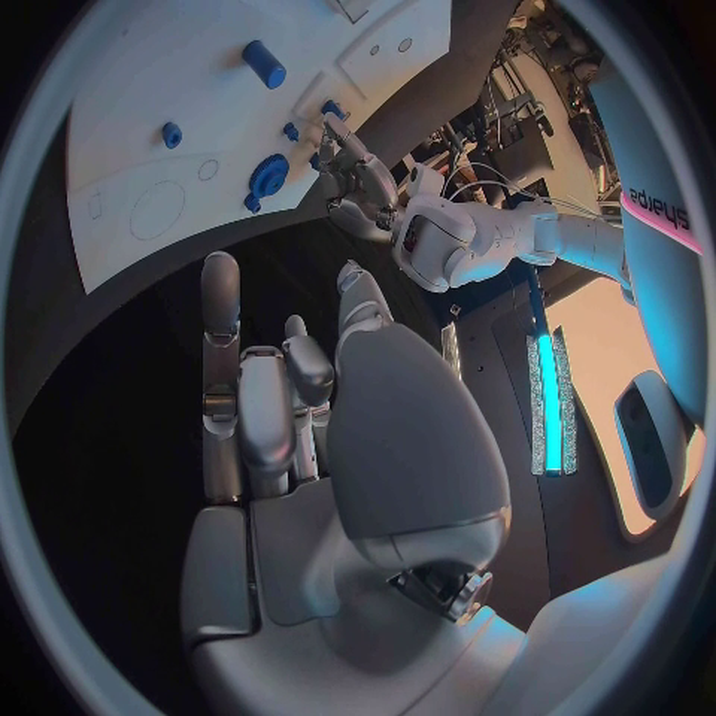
Guess how far the knob @ (x=269, y=181) is from the lens. Answer in a sentence.
Answer:
The camera sees the knob @ (x=269, y=181) at a depth of 22.1 cm.
what is distance of the spot at (x=276, y=149) to the camera
Answer in a sentence.
Answer:
In camera coordinates, the spot at (x=276, y=149) has a depth of 20.0 cm.
how far away is the spot at (x=220, y=197) from the camera in this shot
Answer in a sentence.
Answer:
In this image, the depth of the spot at (x=220, y=197) is roughly 19.4 cm.
